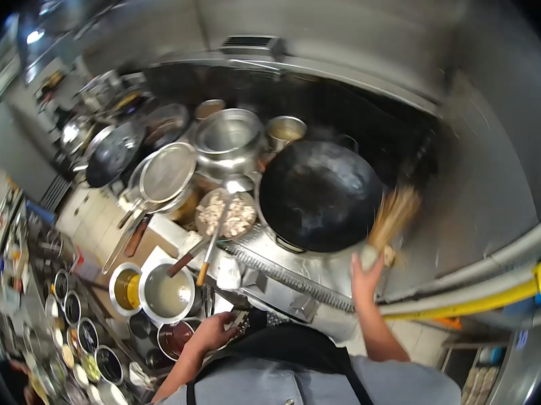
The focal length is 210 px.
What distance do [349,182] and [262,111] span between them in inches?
21.15

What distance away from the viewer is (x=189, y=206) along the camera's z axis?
0.747 meters

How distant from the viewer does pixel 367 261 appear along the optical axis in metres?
0.458

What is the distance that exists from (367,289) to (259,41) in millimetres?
982

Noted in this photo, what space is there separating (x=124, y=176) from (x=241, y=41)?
82.5 cm

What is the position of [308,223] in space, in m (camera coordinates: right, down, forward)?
(0.128, 0.071, 0.695)

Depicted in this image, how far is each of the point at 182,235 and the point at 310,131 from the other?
2.336 feet

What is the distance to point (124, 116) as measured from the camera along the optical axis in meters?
1.154

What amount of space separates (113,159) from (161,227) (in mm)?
543

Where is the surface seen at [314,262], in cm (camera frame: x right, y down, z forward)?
(16.1, 22.0, 72.5)

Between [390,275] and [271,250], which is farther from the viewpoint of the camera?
[271,250]

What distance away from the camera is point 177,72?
3.452 feet

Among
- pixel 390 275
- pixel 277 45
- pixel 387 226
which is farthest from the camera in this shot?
pixel 277 45

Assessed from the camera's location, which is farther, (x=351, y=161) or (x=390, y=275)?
(x=351, y=161)

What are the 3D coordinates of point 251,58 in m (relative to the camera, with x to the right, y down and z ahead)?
(-0.084, -0.632, 0.745)

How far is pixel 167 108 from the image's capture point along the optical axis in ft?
3.611

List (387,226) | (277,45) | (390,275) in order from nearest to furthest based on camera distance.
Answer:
(387,226) < (390,275) < (277,45)

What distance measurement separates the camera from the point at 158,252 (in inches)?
36.59

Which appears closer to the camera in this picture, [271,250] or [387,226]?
[387,226]

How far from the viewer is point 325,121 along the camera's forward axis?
0.837m

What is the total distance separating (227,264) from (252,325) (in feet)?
2.865

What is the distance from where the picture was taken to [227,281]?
61.1cm

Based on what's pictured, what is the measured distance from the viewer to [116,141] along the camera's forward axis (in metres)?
0.902
